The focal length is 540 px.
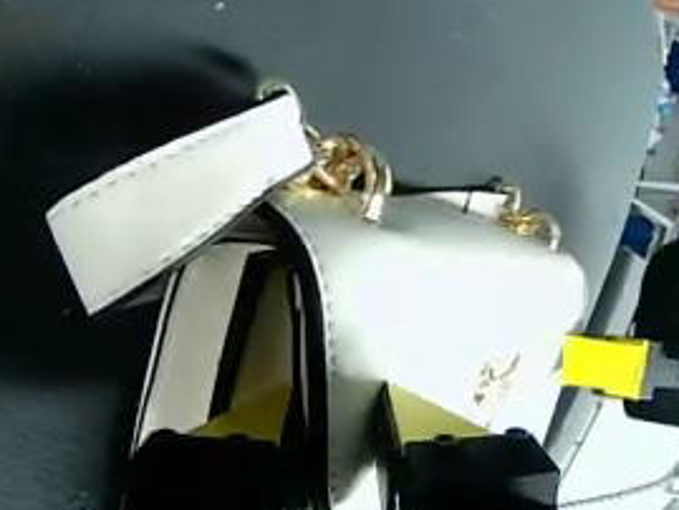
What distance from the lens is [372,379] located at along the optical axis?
0.113 metres

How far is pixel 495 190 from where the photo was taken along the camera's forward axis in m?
0.235

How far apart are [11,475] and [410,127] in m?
0.156

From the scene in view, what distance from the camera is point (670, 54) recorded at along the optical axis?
139.81 inches

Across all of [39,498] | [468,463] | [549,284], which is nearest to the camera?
[468,463]

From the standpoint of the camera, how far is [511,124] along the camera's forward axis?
0.237 metres

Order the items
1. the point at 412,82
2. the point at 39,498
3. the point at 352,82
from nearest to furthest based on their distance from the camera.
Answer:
1. the point at 39,498
2. the point at 352,82
3. the point at 412,82

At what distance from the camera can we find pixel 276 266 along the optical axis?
11.0cm

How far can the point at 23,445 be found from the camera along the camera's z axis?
0.102 meters

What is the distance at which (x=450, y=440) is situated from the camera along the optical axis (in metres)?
0.089

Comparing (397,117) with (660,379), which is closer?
(397,117)

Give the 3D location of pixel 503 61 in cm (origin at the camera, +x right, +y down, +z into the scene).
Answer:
(7.1, -8.1, 21.0)

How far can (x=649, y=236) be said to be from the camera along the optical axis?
3920 mm

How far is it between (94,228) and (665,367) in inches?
10.36

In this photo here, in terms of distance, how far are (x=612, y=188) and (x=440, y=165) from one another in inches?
15.11

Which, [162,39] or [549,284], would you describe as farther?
[549,284]

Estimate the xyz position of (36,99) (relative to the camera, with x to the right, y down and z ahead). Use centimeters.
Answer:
(-5.4, -2.6, 8.1)

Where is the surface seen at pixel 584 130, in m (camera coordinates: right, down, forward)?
(0.173, -0.085, 0.342)

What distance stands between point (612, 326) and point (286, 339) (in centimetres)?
112.8

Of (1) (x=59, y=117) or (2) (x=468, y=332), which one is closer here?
(1) (x=59, y=117)

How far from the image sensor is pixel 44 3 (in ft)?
0.245

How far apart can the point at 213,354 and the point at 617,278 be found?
110.9 centimetres

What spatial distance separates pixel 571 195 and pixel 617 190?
208mm
